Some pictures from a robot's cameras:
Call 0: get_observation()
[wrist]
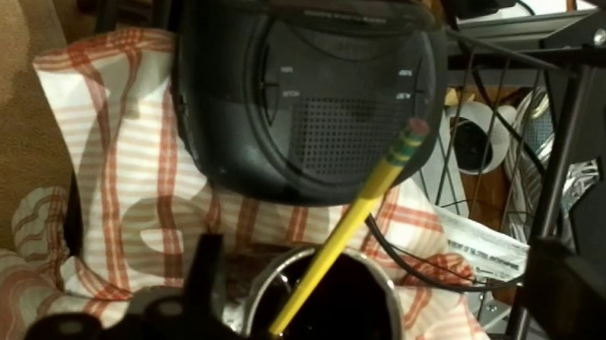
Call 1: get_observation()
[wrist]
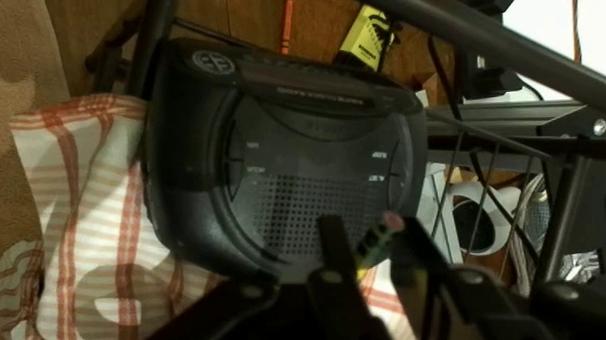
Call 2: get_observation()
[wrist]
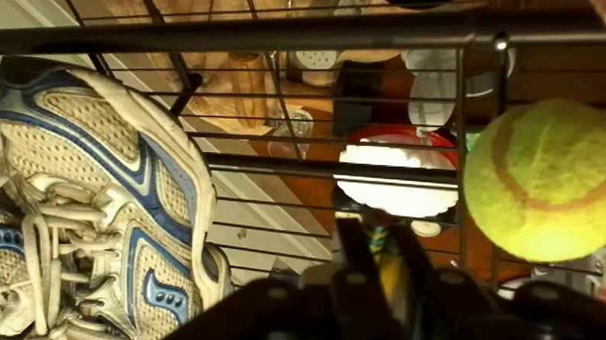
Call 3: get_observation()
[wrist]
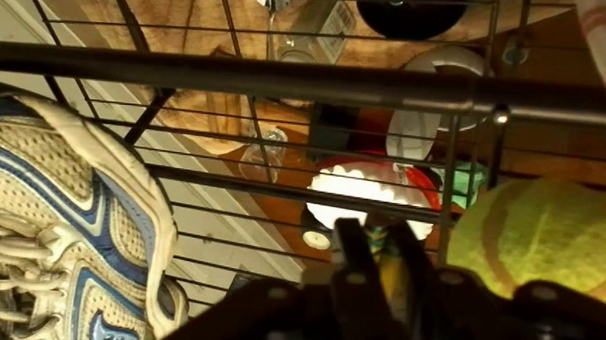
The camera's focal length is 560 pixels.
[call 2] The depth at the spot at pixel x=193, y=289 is 367 millimeters.
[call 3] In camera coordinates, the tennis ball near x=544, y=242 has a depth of 181 millimeters.
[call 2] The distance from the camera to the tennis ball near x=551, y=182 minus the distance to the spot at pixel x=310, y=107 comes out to -506 millimeters.
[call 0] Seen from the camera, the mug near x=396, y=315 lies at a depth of 245 millimeters.
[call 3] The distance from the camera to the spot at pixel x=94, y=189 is 245 millimeters.
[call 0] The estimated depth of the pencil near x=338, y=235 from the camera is 203 millimeters.
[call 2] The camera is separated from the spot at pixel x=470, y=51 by 222 millimeters.
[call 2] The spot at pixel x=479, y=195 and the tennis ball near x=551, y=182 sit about 27 millimeters from each other.
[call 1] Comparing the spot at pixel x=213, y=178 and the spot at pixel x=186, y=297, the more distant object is the spot at pixel x=186, y=297.
